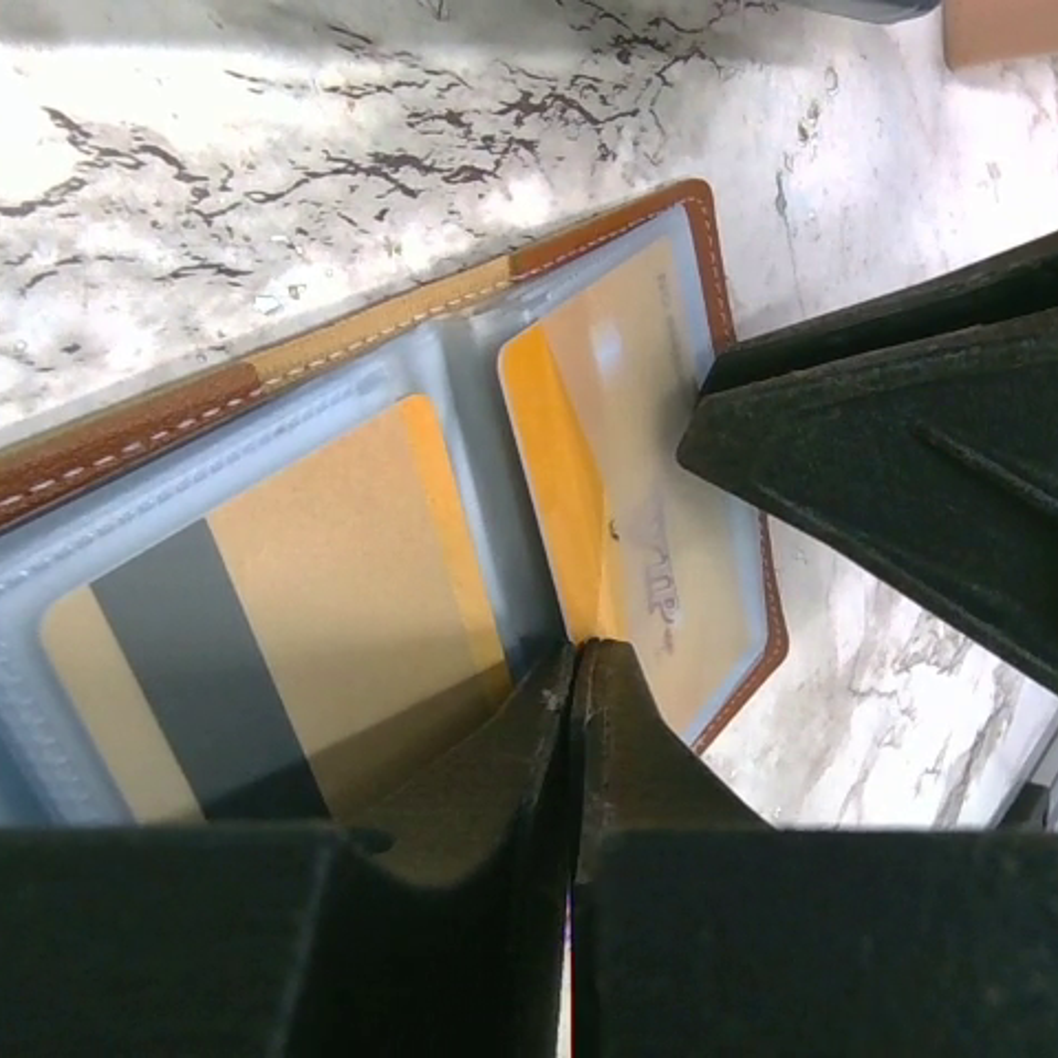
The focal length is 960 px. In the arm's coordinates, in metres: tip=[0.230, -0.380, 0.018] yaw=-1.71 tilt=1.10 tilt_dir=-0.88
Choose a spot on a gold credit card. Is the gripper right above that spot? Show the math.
Gold credit card: pixel (278, 655)
Where the gripper would land: (535, 650)
Error right in the image: about -0.052 m
Error up in the image: about 0.013 m
Image right, in the arm's axes = (cos(yaw), sin(yaw)) = (cos(-1.71), sin(-1.71)) = (-0.139, -0.990)
Image up, in the arm's axes = (-sin(yaw), cos(yaw)) = (0.990, -0.139)
Move = error right * image right + error up * image up = -0.052 * (-0.139, -0.990) + 0.013 * (0.990, -0.139) = (0.020, 0.050) m
Goal = tip + move = (0.230, -0.380) + (0.020, 0.050) = (0.250, -0.330) m
Length of the move = sqrt(0.020^2 + 0.050^2) = 0.054 m
Lined up (within 0.02 m)? 0.054 >= 0.02, so no
